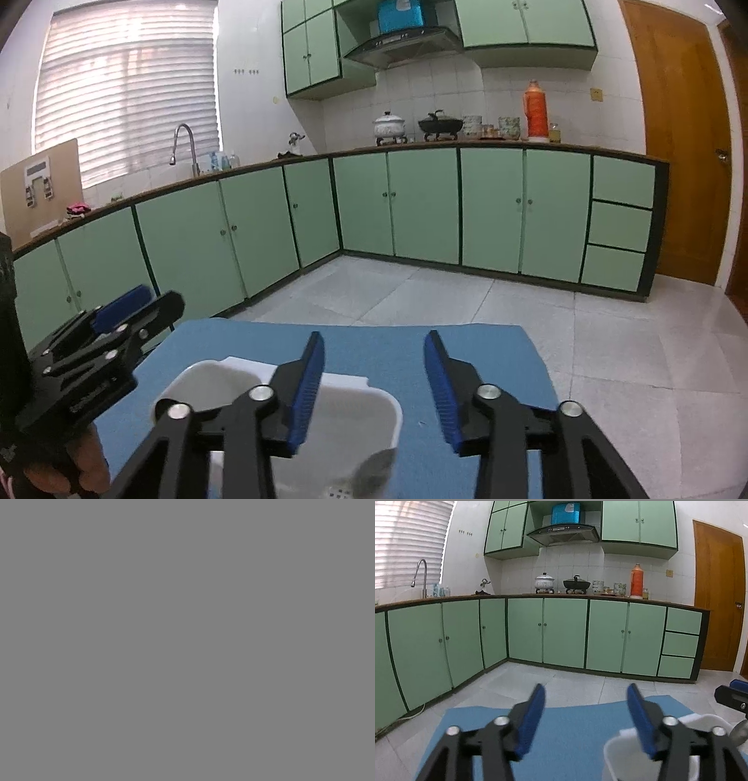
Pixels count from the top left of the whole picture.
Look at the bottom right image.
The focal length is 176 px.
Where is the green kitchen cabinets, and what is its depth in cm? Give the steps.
Position in the image: (562, 631)
Endpoints: (563, 665), (565, 598)
Apparent span = √((565 − 563)² + (665 − 598)²) = 67 px
Real span ≈ 68.9 cm
Distance from the camera = focal length × real span / apparent span = 176 × 68.9 / 67 = 181.0 cm
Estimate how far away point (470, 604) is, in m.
1.264
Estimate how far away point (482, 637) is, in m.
1.499
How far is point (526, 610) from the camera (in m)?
1.779
